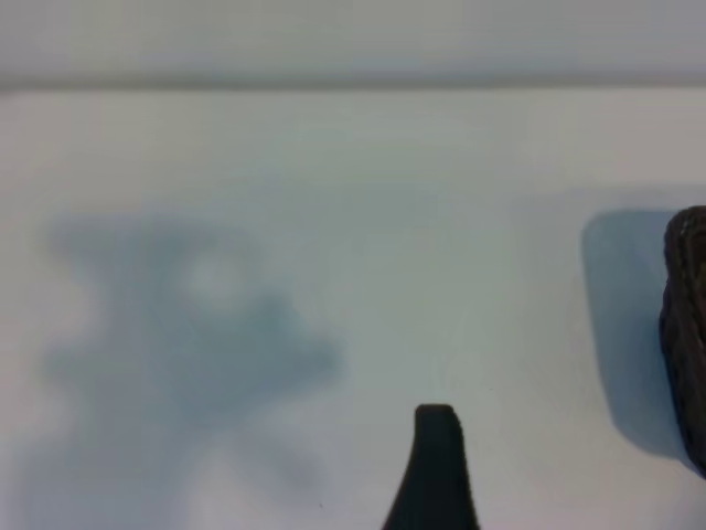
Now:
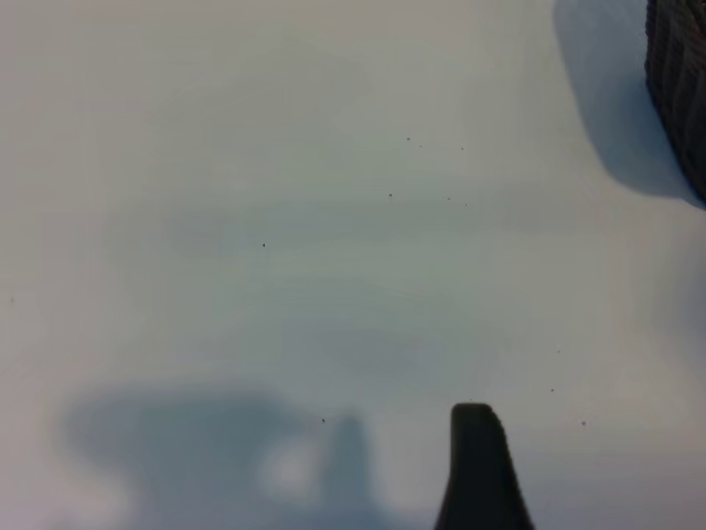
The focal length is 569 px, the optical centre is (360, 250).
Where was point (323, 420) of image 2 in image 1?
out of view
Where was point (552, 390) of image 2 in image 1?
out of view
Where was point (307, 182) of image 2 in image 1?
[343, 416]
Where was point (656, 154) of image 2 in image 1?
[659, 408]
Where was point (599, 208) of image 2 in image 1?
[601, 467]
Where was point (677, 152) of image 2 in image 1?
[677, 416]
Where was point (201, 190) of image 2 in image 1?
[249, 418]
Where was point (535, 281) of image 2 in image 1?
out of view
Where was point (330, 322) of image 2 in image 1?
out of view
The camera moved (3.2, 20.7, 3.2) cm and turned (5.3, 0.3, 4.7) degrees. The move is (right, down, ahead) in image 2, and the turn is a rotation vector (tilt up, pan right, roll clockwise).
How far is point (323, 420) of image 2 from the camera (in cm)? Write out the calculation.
Match in image 1: out of view, so can't triangulate
Estimated depth ≈ 29.1 cm
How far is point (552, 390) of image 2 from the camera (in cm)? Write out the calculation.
Match in image 1: out of view, so can't triangulate
Estimated depth ≈ 30.2 cm
